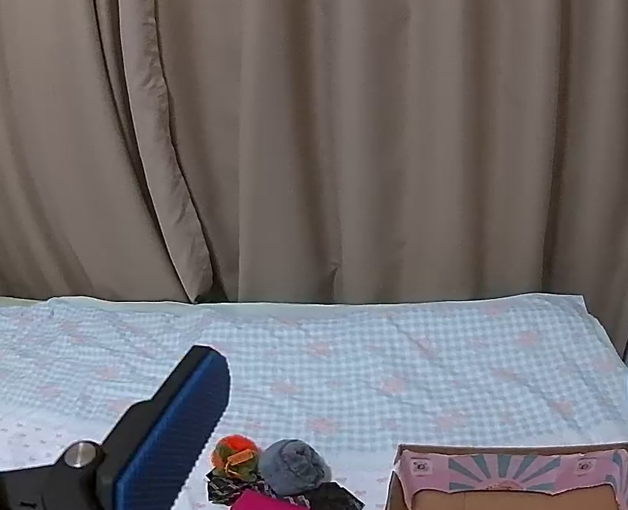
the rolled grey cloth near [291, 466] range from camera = 62.4cm
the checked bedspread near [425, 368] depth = 82.2cm
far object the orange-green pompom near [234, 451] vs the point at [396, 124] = the point at [396, 124]
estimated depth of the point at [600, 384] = 70.1cm
